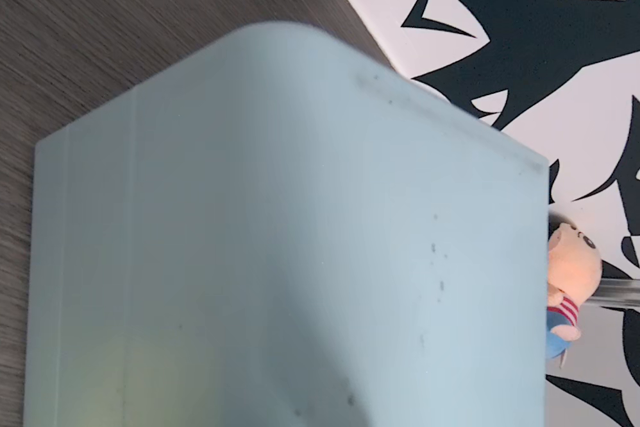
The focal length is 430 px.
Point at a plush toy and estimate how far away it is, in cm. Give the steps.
Location: (573, 282)
Edge pixels: (573, 341), (575, 228)
Span in pixels = sqrt((575 - 573)^2 + (341 - 228)^2) = 113 px
Actual span: about 14.1 cm
Depth = focal length * actual span / span in pixels = 430 * 14.1 / 113 = 53.7 cm
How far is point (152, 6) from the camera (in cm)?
24.2
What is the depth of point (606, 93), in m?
0.407
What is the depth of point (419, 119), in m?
0.107
